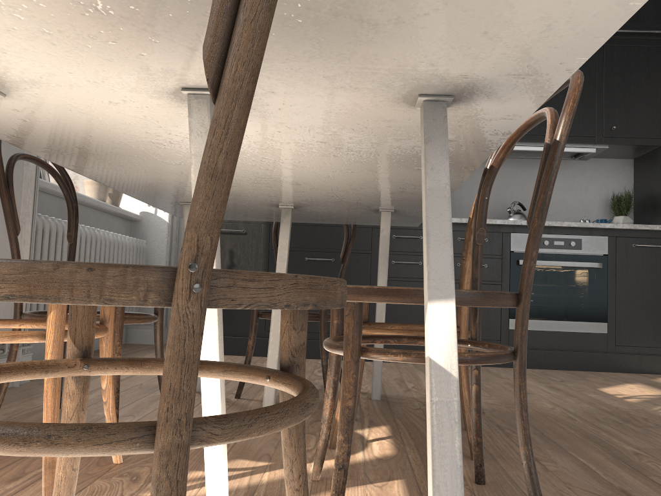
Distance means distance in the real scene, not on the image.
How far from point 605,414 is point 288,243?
4.65 ft

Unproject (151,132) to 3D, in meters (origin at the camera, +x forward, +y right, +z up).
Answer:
(1.18, -0.37, 0.25)

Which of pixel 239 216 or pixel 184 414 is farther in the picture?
pixel 239 216

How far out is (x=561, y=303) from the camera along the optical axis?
3.68 metres

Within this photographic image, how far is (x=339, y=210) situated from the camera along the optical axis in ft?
7.23

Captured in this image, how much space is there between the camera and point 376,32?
688 mm

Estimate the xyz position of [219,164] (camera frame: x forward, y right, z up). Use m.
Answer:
(0.38, -0.07, 0.06)

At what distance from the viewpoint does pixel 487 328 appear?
12.1 feet

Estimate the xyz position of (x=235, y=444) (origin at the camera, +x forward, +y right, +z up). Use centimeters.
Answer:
(161, -27, -54)

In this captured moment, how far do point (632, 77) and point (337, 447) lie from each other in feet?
12.9

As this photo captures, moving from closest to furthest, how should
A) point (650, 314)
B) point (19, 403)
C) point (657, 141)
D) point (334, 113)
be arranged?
1. point (334, 113)
2. point (19, 403)
3. point (650, 314)
4. point (657, 141)

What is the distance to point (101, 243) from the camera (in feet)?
11.1

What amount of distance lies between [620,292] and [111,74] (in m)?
3.60

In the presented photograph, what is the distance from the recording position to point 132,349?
3864 millimetres

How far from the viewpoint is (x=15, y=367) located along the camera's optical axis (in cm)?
66

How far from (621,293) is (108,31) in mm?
3693

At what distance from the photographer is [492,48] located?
2.36ft

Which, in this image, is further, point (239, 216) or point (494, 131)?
point (239, 216)

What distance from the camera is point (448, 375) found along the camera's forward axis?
2.36ft

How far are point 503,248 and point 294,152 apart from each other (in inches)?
107

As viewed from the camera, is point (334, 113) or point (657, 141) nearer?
point (334, 113)

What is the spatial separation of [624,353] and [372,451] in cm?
270

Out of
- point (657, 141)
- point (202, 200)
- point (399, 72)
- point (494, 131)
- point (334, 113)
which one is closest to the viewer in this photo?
point (202, 200)
